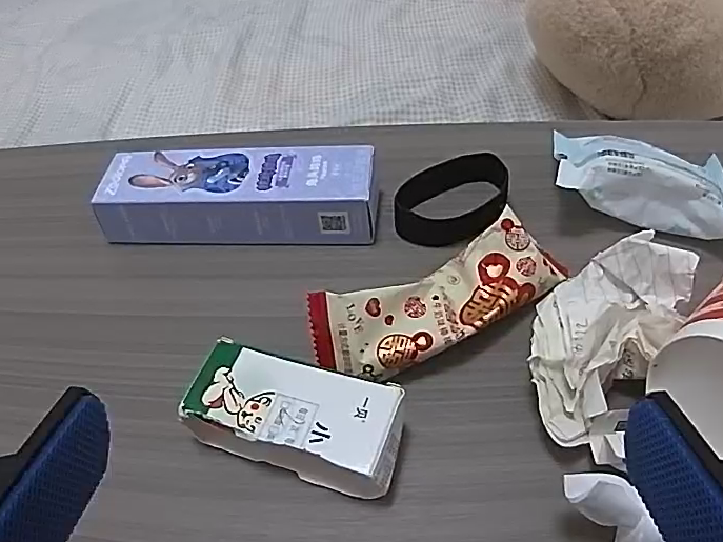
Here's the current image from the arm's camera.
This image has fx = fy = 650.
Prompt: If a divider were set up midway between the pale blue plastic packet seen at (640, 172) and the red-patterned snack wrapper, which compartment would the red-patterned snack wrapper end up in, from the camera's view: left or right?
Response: left

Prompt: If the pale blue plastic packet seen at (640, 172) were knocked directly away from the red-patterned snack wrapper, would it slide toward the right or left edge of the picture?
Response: right

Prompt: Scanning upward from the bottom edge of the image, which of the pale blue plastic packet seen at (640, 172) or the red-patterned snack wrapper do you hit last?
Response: the pale blue plastic packet

